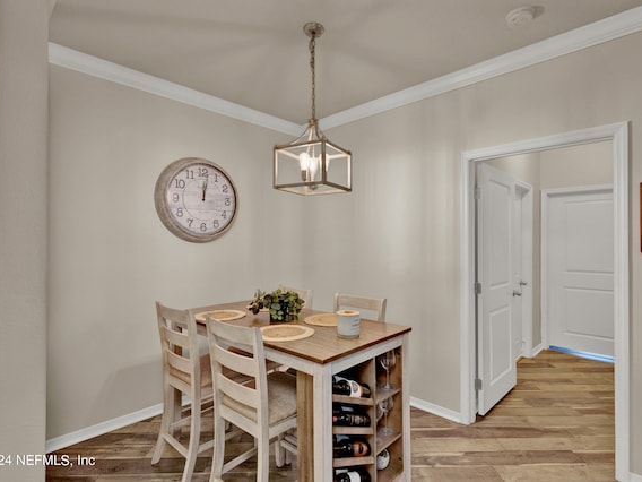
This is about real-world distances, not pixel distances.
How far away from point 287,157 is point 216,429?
2737 mm

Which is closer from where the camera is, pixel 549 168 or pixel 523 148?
pixel 523 148

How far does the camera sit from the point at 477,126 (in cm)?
253

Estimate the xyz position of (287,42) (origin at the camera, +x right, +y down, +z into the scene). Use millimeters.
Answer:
(-210, -1265, 2240)

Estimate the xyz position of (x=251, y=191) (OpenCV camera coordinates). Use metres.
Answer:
(-0.67, -0.48, 3.40)

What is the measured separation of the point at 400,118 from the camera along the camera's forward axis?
300cm

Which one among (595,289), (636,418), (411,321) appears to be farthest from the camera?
(595,289)

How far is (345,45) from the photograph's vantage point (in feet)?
7.39

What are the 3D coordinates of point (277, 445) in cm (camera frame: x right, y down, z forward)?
(-26, 124, 213)

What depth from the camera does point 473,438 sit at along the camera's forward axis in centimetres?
238

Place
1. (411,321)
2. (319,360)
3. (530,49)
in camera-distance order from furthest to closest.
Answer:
(411,321), (530,49), (319,360)

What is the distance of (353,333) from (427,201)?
148 cm

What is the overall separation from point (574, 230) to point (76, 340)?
504 centimetres

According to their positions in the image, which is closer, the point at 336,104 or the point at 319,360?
the point at 319,360

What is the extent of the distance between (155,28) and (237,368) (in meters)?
2.00

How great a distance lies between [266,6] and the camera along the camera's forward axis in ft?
6.26

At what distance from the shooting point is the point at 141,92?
8.89ft

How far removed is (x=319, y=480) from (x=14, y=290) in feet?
4.51

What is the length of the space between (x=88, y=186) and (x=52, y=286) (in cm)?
70

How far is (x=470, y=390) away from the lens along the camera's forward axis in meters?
2.58

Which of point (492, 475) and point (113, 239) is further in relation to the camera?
point (113, 239)

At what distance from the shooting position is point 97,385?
98.5 inches

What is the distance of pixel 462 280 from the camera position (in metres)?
2.59
